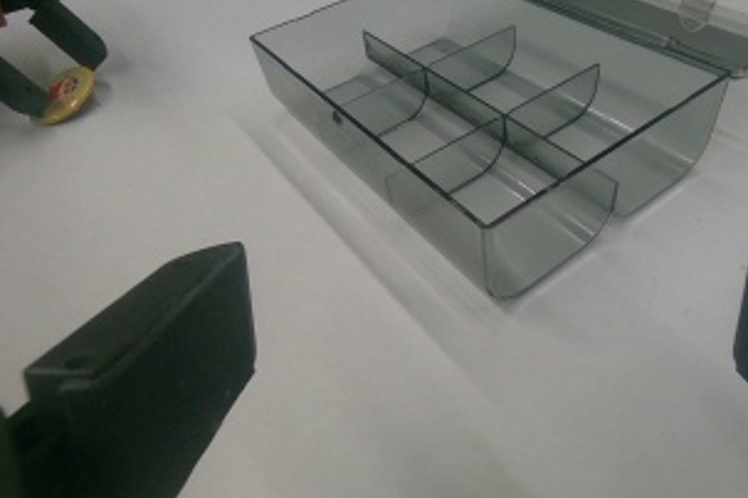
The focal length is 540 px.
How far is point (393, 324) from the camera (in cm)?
19.1
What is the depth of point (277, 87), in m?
0.273
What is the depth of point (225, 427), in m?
0.169
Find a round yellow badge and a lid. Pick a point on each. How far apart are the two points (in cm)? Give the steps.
Round yellow badge: at (72, 87), depth ≈ 31.9 cm
Lid: at (677, 23), depth ≈ 32.0 cm
Gap in the image plane ≈ 36.4 cm
Depth gap = 32.0 - 31.9 = 0.1 cm
Total distance = √(gap in the image plane² + depth gap²) = √(36.4² + 0.1²) = 36.4 cm
